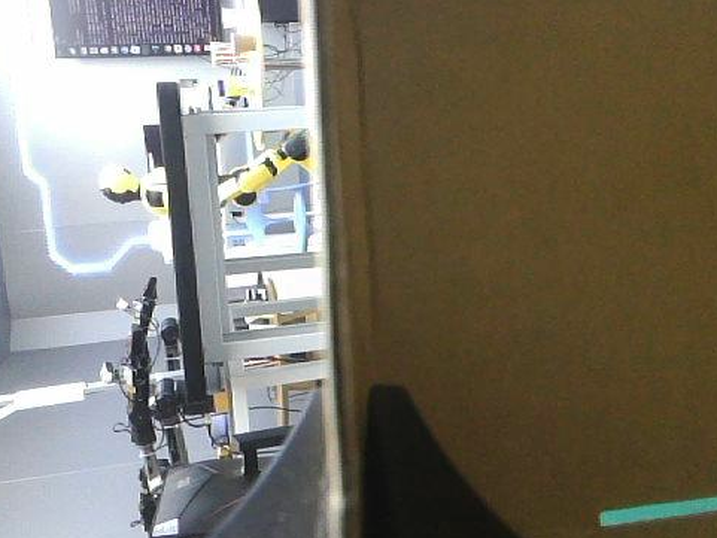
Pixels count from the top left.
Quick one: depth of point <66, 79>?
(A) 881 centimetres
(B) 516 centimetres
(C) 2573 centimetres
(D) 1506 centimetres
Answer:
(B) 516 centimetres
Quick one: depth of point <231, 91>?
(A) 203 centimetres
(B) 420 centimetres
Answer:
(B) 420 centimetres
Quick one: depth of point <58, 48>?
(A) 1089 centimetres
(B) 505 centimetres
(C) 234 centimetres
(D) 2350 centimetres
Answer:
(B) 505 centimetres
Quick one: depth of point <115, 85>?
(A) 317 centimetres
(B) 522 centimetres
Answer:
(B) 522 centimetres
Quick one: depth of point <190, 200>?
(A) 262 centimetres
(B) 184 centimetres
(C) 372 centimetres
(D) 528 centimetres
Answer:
(B) 184 centimetres
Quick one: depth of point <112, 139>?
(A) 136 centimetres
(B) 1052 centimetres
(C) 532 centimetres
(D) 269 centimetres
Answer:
(C) 532 centimetres
